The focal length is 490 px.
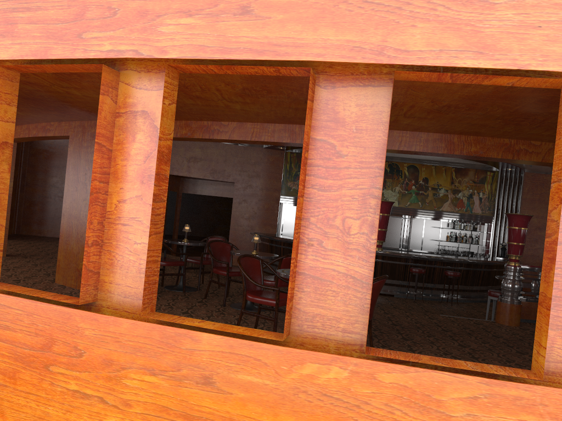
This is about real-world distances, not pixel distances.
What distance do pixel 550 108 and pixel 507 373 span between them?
2.15 m

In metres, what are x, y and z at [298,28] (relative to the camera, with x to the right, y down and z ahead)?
(0.09, -0.97, 2.49)

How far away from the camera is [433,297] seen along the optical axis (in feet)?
37.5

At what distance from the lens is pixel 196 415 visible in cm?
260

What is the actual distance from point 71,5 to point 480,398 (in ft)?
10.2

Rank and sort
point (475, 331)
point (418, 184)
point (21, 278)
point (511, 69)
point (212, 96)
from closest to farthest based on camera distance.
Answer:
1. point (511, 69)
2. point (212, 96)
3. point (475, 331)
4. point (21, 278)
5. point (418, 184)

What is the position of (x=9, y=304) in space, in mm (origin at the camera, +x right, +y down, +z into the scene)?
(-1674, 539, 3003)

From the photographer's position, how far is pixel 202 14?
8.65ft

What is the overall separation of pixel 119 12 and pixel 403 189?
12.4 meters

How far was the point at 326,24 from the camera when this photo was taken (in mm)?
2459

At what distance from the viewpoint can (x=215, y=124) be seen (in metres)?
5.57

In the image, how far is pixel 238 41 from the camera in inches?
102

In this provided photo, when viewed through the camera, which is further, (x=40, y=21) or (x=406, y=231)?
(x=406, y=231)

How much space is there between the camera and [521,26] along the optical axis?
7.50 ft

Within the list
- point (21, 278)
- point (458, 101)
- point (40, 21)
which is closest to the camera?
point (40, 21)

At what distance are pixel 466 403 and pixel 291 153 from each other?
41.4 feet

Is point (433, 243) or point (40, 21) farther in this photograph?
point (433, 243)

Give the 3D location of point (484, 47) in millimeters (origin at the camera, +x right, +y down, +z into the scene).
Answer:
(968, -809, 2316)

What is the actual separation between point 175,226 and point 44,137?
7.76 metres

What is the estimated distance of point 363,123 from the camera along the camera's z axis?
2.63 meters

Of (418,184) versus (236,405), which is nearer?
(236,405)

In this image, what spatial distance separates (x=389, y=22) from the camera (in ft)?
7.88

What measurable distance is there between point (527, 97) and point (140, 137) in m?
2.61
